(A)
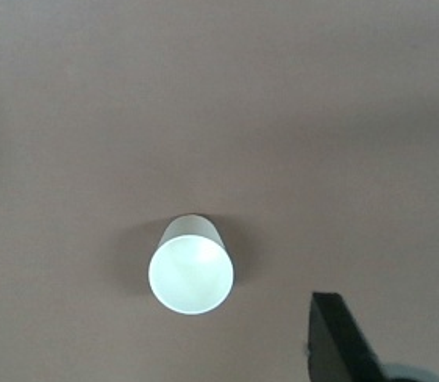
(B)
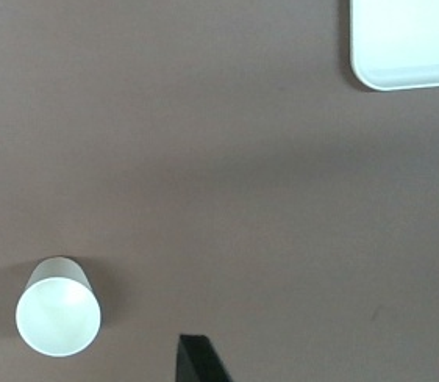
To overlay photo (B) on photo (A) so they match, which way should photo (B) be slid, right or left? right
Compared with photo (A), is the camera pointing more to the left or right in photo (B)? right
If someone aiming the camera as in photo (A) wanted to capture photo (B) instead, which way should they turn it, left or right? right
